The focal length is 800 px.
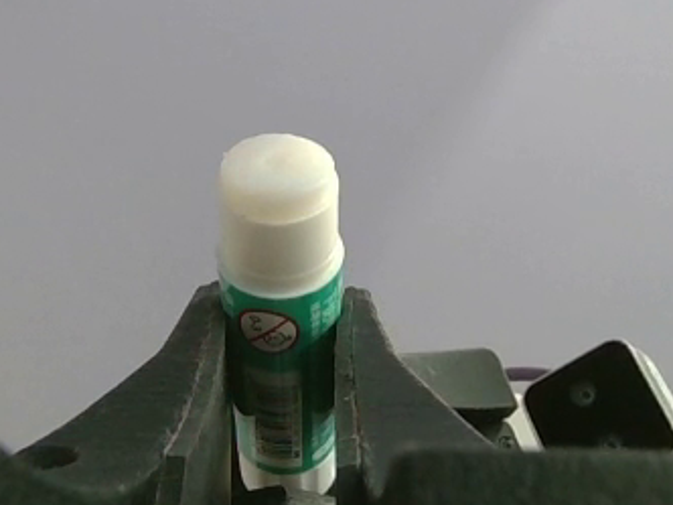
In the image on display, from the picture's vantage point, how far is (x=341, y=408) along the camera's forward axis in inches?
3.63

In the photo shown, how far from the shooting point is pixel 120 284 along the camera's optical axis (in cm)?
82.0

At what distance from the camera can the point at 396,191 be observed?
81.6 cm

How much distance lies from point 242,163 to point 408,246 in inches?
27.72

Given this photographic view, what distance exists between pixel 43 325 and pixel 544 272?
0.51 metres

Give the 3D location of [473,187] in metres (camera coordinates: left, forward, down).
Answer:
(-0.140, 0.813, -0.067)

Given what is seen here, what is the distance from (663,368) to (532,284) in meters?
0.15

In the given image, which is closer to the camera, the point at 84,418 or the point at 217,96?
the point at 84,418

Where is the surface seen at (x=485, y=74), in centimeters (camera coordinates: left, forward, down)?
(-15.5, 82.1, -18.6)

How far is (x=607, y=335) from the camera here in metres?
0.80

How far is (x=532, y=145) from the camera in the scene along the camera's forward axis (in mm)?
813

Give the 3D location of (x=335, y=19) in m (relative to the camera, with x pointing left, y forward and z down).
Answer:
(0.001, 0.833, -0.248)

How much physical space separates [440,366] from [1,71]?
2.487 ft

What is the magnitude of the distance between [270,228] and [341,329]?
0.02 meters

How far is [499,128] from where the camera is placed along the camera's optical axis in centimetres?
81.6

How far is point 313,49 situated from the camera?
2.728 ft

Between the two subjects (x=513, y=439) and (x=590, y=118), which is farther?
(x=590, y=118)

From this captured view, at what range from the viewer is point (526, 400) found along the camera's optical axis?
0.896ft

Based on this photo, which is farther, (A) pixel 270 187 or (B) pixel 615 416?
(B) pixel 615 416

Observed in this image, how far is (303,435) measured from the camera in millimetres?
140

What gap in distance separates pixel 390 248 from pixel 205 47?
290 mm

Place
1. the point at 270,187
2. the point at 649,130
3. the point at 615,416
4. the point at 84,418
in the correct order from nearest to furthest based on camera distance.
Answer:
the point at 84,418 → the point at 270,187 → the point at 615,416 → the point at 649,130

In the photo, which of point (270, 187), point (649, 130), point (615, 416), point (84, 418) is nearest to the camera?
point (84, 418)
